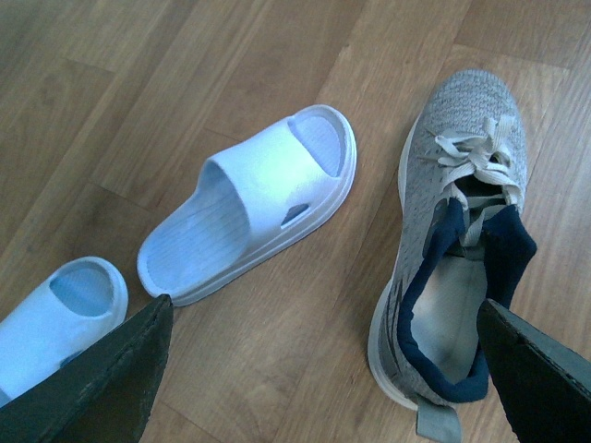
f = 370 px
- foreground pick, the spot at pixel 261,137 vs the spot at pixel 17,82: the spot at pixel 261,137
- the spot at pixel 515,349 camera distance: 8.3 cm
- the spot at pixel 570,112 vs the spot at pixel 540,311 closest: the spot at pixel 540,311
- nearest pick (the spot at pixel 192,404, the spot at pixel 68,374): the spot at pixel 68,374
